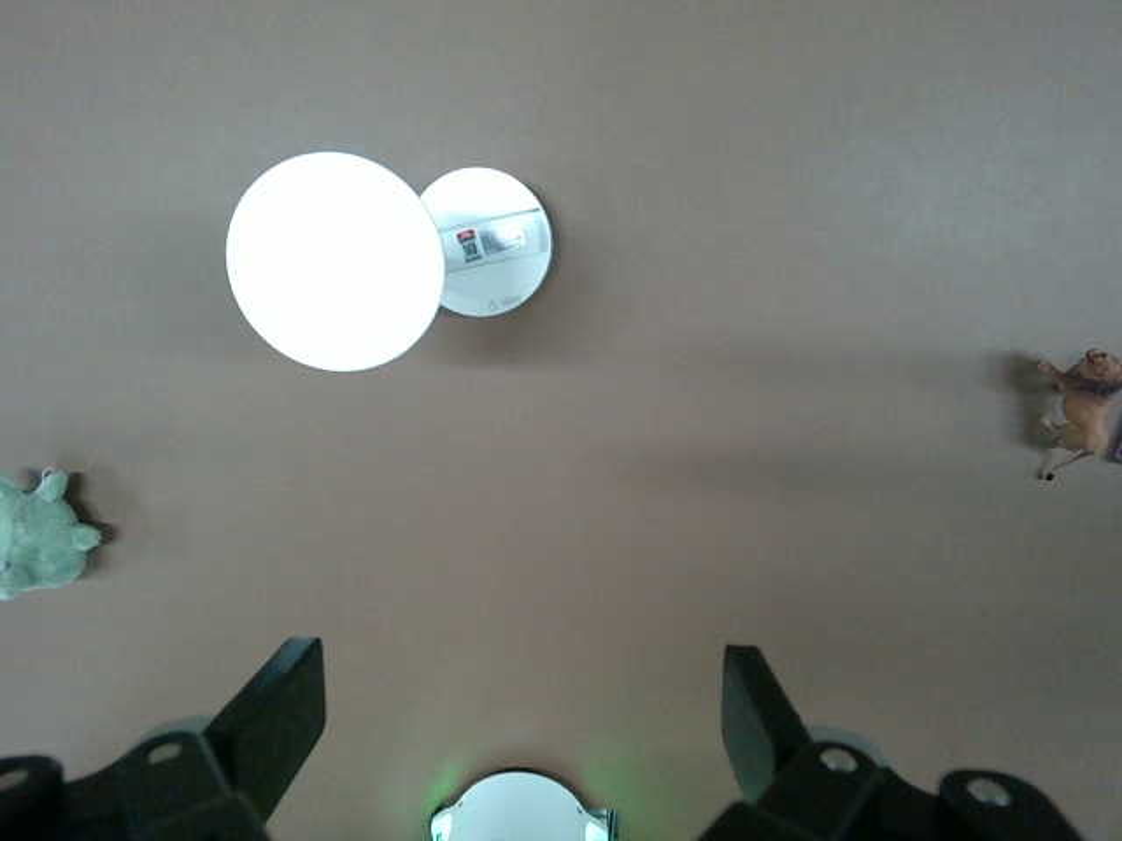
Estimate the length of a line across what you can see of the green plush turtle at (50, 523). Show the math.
True size ≈ 11.1 cm
Edge pixels: (50, 468), (50, 586)
Size in pixels = 586 - 468 = 118 px
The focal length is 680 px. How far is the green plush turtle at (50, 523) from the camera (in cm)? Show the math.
Distance = focal length * true size / size in pixels = 680 * 11.1 / 118 = 64.0 cm
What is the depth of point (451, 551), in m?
0.655
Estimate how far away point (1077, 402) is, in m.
0.559
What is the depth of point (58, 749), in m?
0.727
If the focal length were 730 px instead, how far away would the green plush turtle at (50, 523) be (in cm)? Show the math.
Distance = focal length * true size / size in pixels = 730 * 11.1 / 118 = 68.7 cm
